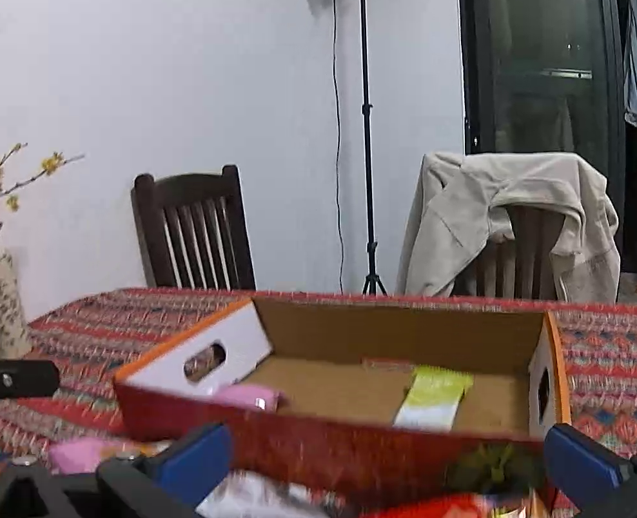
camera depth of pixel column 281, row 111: 63.3 inches
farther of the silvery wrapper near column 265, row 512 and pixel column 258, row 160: pixel column 258, row 160
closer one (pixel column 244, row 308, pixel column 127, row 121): pixel column 244, row 308
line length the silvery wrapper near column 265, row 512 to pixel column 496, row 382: 10.7 inches
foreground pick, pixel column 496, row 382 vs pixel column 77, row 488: pixel column 77, row 488
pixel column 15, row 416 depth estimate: 16.8 inches
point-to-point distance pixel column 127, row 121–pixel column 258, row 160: 22.1 inches
